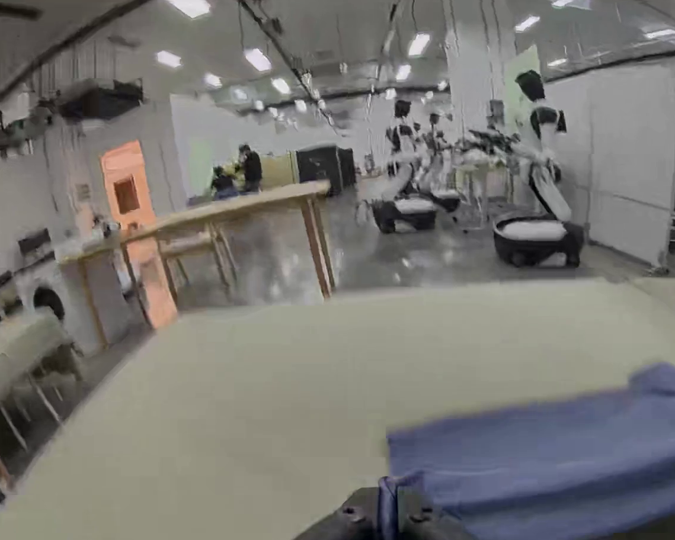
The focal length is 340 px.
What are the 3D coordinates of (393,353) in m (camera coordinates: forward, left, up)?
(0.684, -0.118, -0.174)

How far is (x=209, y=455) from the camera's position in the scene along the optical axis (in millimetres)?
467

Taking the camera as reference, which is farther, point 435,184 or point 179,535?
point 435,184

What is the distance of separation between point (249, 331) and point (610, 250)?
10.761 ft

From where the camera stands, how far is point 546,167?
7.007 ft

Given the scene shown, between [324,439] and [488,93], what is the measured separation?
6.102m

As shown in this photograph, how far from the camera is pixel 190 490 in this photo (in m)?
0.398

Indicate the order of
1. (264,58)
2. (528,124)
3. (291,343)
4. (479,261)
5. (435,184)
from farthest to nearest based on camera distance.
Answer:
(264,58) → (435,184) → (479,261) → (528,124) → (291,343)

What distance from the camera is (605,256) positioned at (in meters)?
2.412

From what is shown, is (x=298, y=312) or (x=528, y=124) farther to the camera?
(x=528, y=124)

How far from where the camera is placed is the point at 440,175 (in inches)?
185.47

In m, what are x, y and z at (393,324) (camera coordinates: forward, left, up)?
(0.811, -0.138, -0.132)

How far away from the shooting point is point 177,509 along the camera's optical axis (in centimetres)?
36.4

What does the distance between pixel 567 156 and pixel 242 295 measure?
3.454m

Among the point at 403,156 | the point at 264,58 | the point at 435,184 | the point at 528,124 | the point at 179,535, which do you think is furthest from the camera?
the point at 264,58

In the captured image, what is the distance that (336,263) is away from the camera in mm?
3124

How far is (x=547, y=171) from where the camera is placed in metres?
2.156

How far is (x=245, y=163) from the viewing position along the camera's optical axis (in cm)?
652.7

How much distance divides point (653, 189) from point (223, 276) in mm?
3785

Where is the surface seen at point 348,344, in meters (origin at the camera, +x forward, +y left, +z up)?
(0.750, -0.024, -0.168)

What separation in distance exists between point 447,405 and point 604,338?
45.0 cm

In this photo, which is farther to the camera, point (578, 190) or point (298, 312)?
point (578, 190)

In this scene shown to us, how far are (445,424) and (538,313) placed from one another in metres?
0.488
